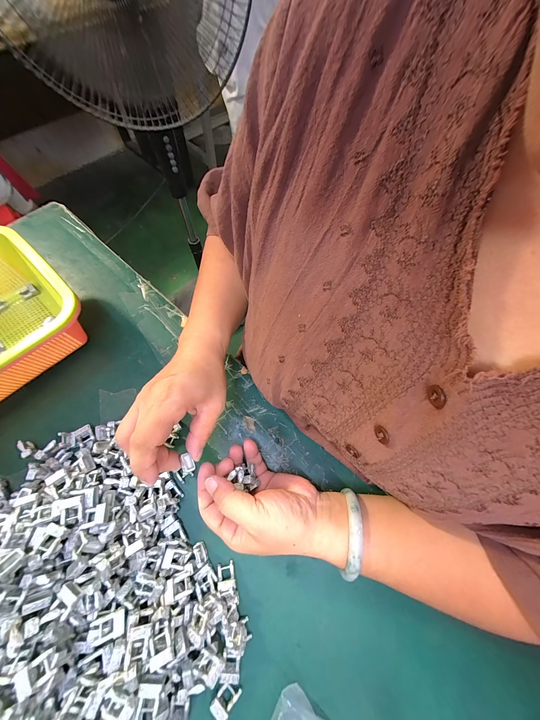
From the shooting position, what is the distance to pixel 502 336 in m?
0.127

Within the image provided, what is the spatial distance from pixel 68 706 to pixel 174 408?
0.212 metres

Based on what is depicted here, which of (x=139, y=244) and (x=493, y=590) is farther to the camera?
(x=139, y=244)

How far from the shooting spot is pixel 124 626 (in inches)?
7.72

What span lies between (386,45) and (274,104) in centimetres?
6.2

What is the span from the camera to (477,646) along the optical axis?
0.722 ft

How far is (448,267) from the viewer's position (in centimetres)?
12.6

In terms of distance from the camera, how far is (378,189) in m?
0.134

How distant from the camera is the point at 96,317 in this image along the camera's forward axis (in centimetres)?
34.3

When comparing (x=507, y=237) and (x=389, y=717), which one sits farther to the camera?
(x=389, y=717)

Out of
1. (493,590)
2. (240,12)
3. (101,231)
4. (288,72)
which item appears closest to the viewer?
(288,72)

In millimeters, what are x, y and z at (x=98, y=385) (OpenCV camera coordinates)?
(-216, 32, 305)

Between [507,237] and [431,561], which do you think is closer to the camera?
[507,237]

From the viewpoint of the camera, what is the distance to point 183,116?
0.477 meters

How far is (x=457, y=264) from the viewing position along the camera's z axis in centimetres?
12.3

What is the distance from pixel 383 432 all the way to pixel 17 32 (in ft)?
4.278

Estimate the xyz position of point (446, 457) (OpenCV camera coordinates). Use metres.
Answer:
(0.105, 0.058, 0.145)

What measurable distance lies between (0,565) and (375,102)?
39.2cm

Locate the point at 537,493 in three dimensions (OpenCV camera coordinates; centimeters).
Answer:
(14.2, 7.1, 12.9)

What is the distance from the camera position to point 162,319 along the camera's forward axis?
34.6 centimetres

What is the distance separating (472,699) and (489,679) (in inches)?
0.86

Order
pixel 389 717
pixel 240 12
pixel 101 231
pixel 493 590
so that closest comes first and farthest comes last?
1. pixel 493 590
2. pixel 389 717
3. pixel 240 12
4. pixel 101 231

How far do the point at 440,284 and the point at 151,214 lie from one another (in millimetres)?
1627
